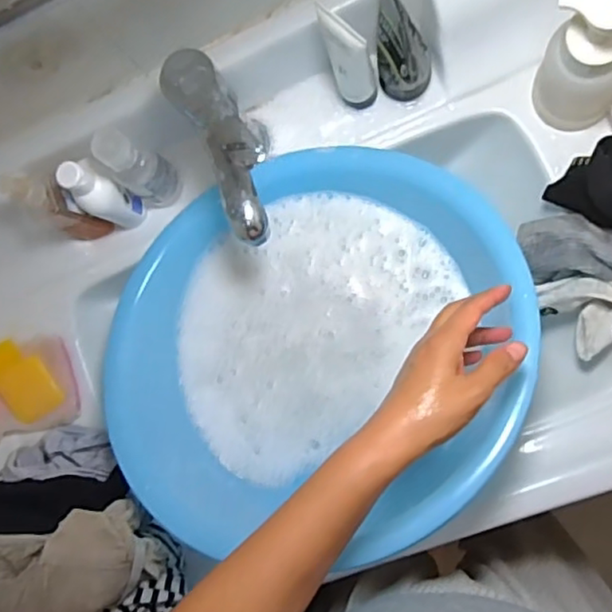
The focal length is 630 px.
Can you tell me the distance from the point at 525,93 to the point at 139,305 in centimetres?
40.8

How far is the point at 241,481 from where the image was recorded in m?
0.613

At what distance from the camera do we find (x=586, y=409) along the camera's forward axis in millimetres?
562

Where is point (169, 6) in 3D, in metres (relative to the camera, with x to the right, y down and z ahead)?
(-0.107, -0.235, 0.525)

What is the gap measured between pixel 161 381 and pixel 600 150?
441 mm

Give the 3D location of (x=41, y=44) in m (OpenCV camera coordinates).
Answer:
(-0.194, -0.191, 0.490)

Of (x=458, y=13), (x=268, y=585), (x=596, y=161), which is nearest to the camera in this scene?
(x=268, y=585)

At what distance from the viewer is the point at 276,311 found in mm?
624

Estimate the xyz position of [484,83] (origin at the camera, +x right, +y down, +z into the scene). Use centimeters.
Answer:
(16.5, -20.3, 58.8)

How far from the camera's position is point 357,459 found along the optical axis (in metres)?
0.388

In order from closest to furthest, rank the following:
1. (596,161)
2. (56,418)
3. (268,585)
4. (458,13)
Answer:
1. (268,585)
2. (596,161)
3. (458,13)
4. (56,418)

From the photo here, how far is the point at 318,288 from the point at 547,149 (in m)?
0.248

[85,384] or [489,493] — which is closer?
[489,493]

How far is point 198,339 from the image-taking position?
633 mm

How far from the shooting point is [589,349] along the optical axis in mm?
548

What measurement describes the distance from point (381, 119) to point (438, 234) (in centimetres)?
12.1

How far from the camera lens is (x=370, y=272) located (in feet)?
2.001

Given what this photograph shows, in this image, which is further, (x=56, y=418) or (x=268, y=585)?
(x=56, y=418)

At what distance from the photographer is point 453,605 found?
0.450 meters

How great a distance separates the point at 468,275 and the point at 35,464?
0.460 metres

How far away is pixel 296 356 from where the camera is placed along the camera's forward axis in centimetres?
61.6

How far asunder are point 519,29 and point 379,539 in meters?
0.457

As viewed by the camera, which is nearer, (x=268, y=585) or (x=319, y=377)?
(x=268, y=585)
